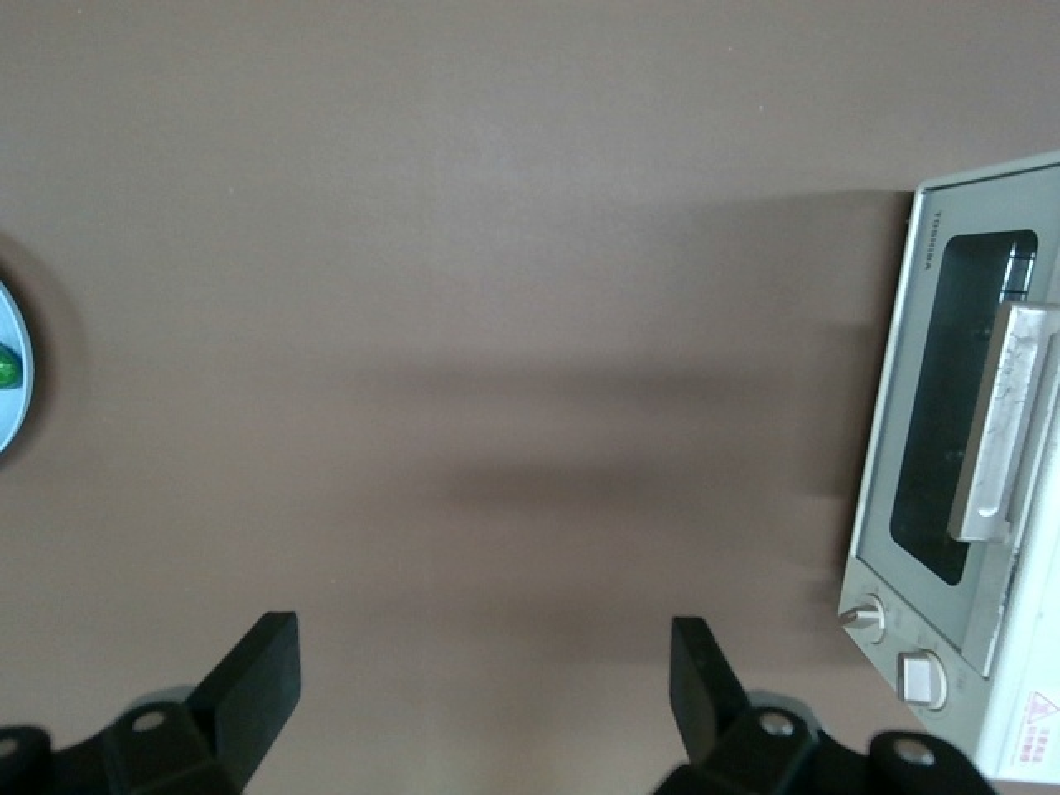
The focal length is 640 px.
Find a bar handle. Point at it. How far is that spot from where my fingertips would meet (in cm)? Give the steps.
Where the fingertips would meet: at (497, 617), depth ≈ 15.5 cm
Bar handle: at (1002, 423), depth ≈ 34.3 cm
Forward = object depth - fingertip depth = 34.3 - 15.5 = 18.8 cm
Right of the fingertips ≈ 26.2 cm
Down from the fingertips ≈ -4.0 cm
Straight-line distance = √(forward² + right² + down²) = √(18.8² + 26.2² + (-4.0)²) = 32.5 cm
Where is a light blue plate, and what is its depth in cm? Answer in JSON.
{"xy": [14, 416], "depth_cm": 52.5}
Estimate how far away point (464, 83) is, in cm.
48.8
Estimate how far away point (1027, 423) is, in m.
0.341
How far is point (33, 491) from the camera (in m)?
0.553
